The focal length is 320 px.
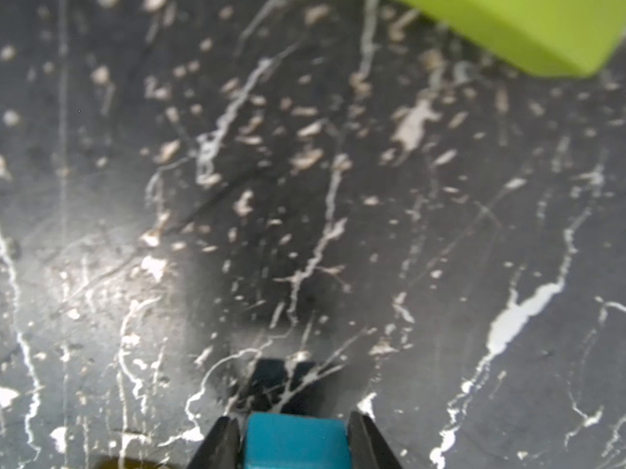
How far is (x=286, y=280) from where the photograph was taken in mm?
84

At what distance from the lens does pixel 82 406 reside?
0.089 m

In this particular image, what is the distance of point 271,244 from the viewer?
0.260 feet

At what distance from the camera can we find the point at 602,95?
7.9cm

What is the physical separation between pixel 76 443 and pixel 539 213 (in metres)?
0.149

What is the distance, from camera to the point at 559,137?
3.19 inches

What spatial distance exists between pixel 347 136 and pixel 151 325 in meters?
0.067

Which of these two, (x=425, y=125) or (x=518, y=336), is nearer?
(x=425, y=125)

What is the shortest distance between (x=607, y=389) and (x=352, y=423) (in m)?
0.107

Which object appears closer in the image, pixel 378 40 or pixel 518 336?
pixel 378 40

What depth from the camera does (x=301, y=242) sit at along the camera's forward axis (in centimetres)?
8.0

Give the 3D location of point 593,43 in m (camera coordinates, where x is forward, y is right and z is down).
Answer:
(0.059, 0.047, -0.030)

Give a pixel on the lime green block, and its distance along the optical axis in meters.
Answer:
(512, 0), 0.054 meters

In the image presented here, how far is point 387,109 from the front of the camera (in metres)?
0.071

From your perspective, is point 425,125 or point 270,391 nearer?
point 425,125

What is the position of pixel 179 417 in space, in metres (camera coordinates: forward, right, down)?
(0.097, -0.042, 0.054)

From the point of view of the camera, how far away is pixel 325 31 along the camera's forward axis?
64mm

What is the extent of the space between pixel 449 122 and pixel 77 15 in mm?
75
